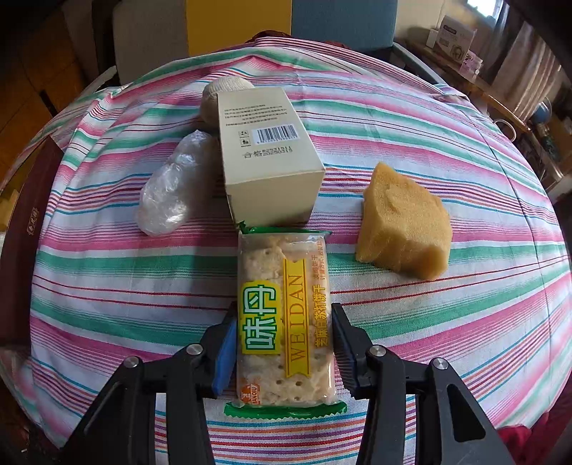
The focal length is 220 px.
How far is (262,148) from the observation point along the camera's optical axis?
104 mm

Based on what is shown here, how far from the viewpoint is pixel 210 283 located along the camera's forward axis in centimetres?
12.5

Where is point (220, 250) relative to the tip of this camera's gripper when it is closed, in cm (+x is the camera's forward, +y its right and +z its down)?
(0.4, -4.1, -3.6)

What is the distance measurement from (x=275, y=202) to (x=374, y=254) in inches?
2.59

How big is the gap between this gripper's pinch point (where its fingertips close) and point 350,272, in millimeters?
46

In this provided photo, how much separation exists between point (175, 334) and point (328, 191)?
0.462ft

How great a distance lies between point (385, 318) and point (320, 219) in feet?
0.256

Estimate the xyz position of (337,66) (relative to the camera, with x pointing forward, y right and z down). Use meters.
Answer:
(0.250, 0.083, -0.291)

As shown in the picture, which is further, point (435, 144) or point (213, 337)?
point (435, 144)

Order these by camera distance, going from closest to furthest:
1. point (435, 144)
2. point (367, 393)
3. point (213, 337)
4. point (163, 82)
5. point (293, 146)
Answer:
point (367, 393) < point (213, 337) < point (293, 146) < point (435, 144) < point (163, 82)

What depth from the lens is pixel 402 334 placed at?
117mm

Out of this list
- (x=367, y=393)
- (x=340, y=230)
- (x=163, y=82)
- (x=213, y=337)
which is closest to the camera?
(x=367, y=393)

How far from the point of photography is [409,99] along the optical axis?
230mm

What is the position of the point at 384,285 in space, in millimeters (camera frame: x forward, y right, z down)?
(129, 63, 22)

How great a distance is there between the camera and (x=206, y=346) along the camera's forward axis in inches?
3.08

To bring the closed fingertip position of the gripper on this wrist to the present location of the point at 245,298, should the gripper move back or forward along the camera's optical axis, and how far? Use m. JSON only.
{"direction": "back", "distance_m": 0.027}

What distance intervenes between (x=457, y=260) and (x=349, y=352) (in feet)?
0.437

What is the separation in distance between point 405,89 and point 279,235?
349mm

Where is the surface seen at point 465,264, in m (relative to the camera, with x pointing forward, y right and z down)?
(0.136, 0.149, 0.011)

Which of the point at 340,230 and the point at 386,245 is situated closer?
the point at 386,245

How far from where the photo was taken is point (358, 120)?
196mm

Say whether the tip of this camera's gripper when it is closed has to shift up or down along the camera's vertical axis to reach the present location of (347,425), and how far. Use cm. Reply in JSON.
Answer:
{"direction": "down", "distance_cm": 6.4}

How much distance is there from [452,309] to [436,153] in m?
0.172

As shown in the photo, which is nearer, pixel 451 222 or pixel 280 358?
pixel 280 358

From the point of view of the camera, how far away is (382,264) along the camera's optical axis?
0.130 meters

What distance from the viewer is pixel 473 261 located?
13.7 cm

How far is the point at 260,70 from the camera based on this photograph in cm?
22.6
